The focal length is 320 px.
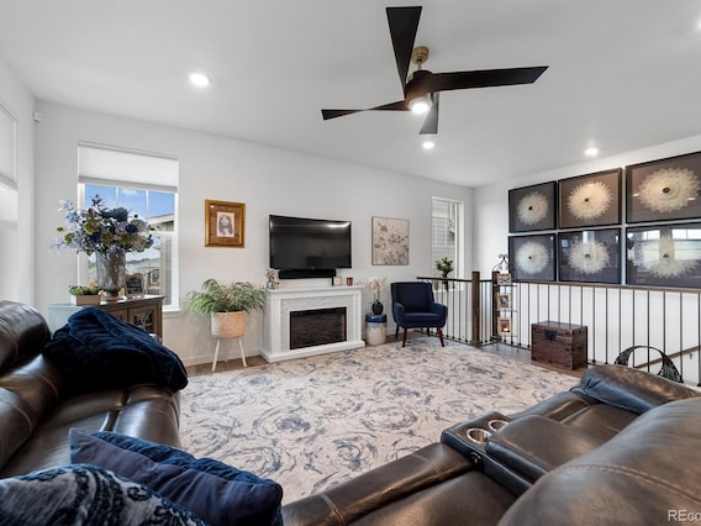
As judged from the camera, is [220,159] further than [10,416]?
Yes

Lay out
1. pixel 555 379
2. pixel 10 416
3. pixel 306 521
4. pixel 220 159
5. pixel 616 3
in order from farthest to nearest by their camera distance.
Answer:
1. pixel 220 159
2. pixel 555 379
3. pixel 616 3
4. pixel 10 416
5. pixel 306 521

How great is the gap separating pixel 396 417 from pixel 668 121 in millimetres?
4167

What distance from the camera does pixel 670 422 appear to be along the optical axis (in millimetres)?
485

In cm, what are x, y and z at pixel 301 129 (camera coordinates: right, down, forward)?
(-55, -151, 360)

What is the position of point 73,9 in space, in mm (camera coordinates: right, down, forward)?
(-1667, -1527, 1927)

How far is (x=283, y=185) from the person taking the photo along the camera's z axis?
4.30 meters

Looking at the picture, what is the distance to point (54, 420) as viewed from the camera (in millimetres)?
1406

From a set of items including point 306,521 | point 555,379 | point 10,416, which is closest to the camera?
point 306,521

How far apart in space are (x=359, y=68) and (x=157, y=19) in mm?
1358

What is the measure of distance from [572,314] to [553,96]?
3545 millimetres

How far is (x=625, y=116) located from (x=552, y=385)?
2.84m

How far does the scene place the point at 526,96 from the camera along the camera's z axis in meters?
2.88

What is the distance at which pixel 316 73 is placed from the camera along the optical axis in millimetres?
2531

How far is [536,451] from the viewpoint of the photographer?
0.80m

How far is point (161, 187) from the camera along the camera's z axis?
11.8 ft

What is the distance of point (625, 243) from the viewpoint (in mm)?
4313

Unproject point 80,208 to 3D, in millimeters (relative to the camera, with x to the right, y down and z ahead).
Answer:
(-2727, -557, 3239)

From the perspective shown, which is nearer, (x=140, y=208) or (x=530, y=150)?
(x=140, y=208)

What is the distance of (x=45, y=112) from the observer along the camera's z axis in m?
3.02

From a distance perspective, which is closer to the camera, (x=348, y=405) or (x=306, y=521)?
(x=306, y=521)

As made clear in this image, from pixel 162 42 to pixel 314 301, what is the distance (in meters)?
2.99

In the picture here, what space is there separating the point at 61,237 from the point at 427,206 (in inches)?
195
